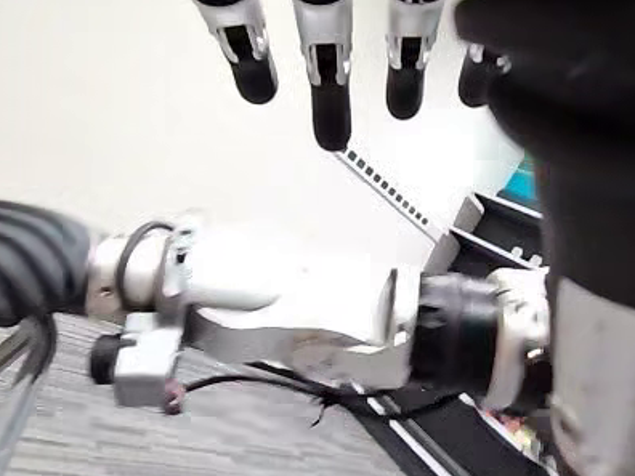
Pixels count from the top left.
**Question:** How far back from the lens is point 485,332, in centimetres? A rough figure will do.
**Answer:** 27 cm

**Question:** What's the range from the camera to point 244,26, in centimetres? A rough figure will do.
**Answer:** 16 cm

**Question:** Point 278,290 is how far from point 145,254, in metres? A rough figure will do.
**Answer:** 0.09 m

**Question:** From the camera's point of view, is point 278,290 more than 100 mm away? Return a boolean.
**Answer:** true

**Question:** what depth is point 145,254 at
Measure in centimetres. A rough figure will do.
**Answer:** 32 cm

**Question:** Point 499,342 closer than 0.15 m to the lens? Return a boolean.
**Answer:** false

